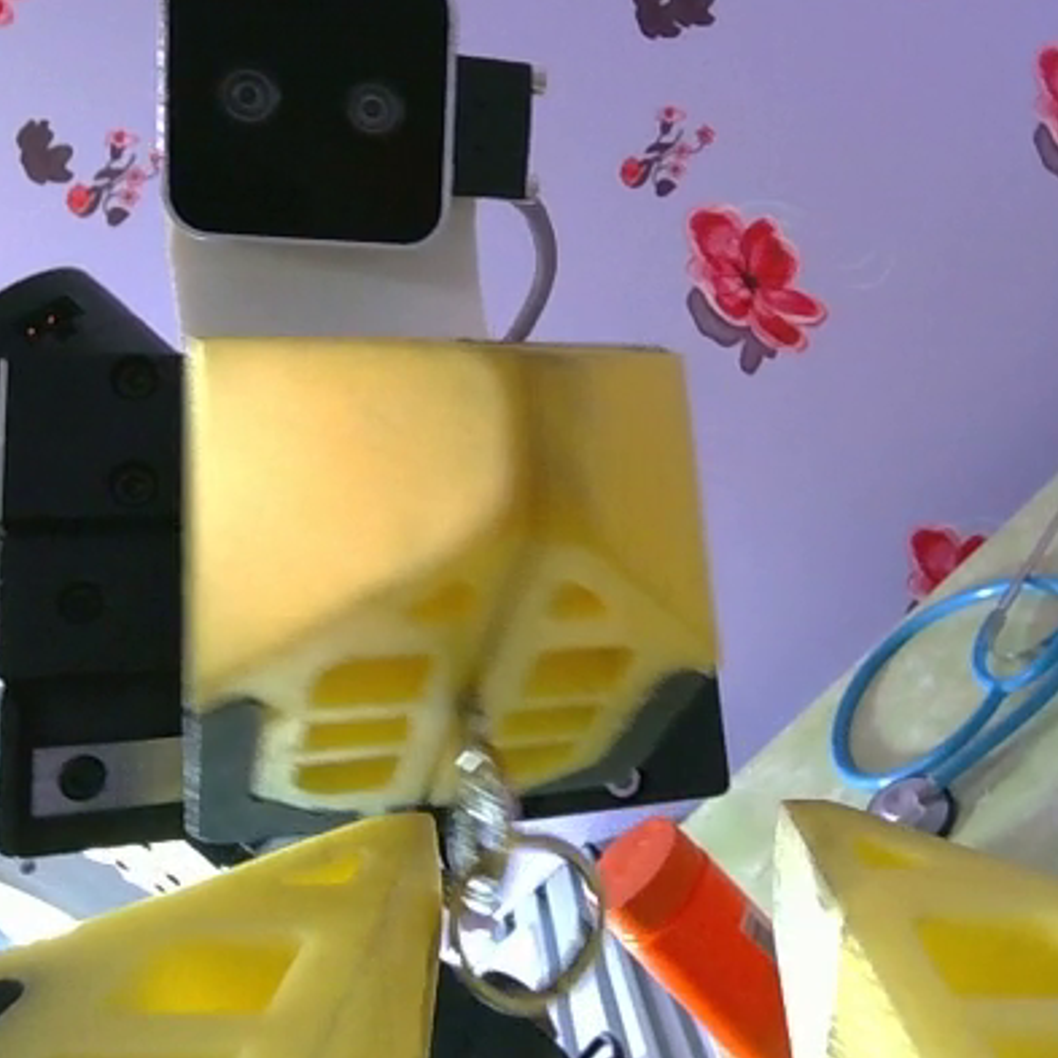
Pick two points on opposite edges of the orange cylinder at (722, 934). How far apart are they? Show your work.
Real size: about 5.0 cm
Opposite edges: (665, 987), (754, 905)
Size in the image = sqrt((754 - 665)^2 + (987 - 905)^2) = 121 px
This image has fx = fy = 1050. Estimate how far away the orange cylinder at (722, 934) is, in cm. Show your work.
Distance from the camera = focal length * real size / size in the image = 1050 * 5.0 / 121 = 43.4 cm
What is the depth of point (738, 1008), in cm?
44.1
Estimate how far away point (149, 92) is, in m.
0.664
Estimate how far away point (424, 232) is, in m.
0.164
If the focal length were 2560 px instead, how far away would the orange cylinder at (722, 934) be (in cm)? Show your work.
Distance from the camera = focal length * real size / size in the image = 2560 * 5.0 / 121 = 105.8 cm
